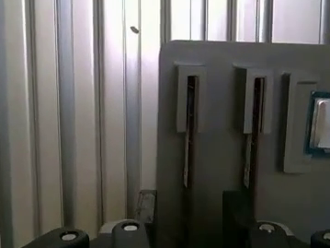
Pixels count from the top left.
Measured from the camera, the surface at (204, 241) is 0.23 m away.
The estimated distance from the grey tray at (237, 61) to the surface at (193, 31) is 0.03 m.
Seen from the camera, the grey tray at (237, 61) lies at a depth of 0.21 m.
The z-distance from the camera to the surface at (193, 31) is 0.22 m.
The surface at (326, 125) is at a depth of 0.21 m.
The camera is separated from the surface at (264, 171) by 0.22 m.
